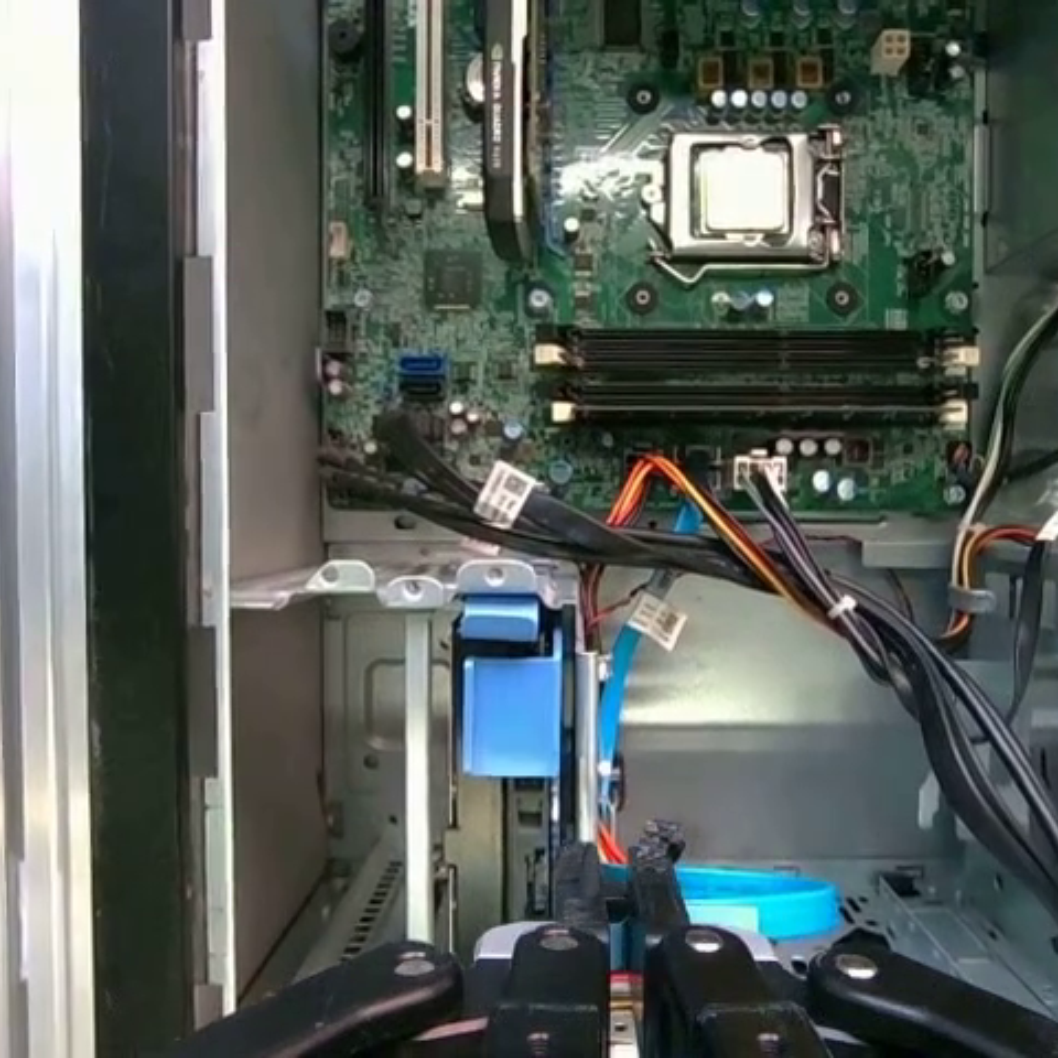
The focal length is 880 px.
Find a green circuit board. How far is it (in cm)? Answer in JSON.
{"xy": [417, 285], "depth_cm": 32.9}
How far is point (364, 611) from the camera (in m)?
0.347
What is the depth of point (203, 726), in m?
0.180
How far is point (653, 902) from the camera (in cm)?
13.2
